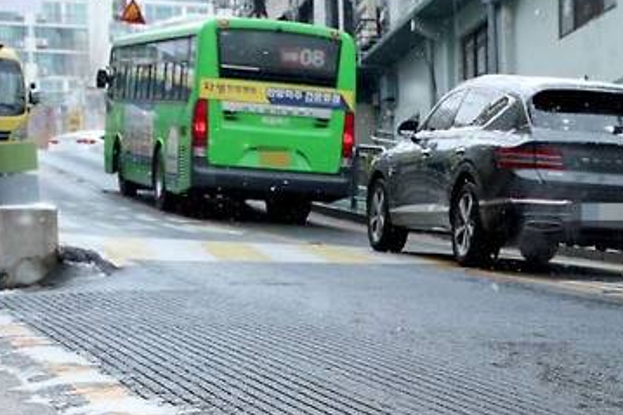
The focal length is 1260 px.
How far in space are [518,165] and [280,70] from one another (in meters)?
8.90

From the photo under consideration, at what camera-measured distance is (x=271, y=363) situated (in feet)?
20.3

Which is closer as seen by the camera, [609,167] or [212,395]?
[212,395]

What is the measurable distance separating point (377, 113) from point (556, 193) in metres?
28.1

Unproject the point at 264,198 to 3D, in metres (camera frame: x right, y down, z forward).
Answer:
(-0.77, -0.14, 20.73)

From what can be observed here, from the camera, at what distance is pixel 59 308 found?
27.9 ft

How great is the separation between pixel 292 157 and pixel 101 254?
832cm

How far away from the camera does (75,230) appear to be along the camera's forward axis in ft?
56.8

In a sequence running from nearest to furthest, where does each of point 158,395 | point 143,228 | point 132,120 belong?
1. point 158,395
2. point 143,228
3. point 132,120

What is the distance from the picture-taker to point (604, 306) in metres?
9.08

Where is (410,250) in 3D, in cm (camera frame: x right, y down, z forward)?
(122, 54, 1559)

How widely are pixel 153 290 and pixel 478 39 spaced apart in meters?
21.8

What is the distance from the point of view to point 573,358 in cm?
645

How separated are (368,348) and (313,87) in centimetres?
1384

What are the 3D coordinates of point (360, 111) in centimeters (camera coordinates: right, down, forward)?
(157, -309, 4123)

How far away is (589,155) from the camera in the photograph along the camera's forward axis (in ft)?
38.4

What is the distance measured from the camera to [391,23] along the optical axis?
1423 inches

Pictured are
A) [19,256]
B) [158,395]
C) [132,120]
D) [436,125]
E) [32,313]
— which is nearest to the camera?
[158,395]

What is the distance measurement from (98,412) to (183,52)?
1601 cm

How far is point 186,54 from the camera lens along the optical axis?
2037cm

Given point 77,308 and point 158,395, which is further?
point 77,308

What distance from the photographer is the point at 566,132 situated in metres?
11.7

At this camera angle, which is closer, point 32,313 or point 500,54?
point 32,313
